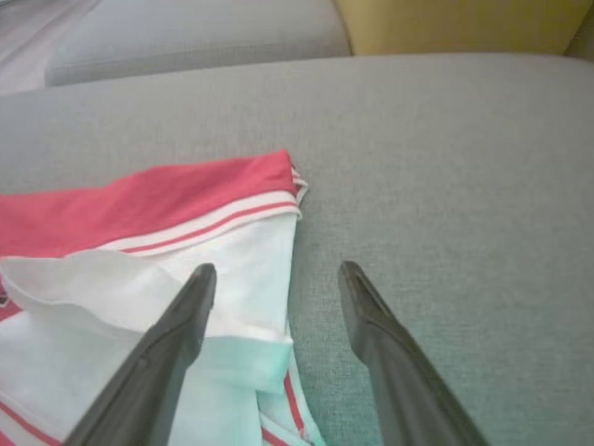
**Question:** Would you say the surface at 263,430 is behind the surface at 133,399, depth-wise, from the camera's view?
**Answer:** yes

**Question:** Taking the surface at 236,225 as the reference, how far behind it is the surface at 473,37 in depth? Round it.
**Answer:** about 29 centimetres

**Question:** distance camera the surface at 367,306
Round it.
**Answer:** about 9 centimetres

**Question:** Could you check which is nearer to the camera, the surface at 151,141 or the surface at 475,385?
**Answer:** the surface at 475,385

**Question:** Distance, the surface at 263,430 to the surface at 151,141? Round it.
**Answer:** about 23 centimetres

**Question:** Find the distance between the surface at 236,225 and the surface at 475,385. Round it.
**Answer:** about 14 centimetres

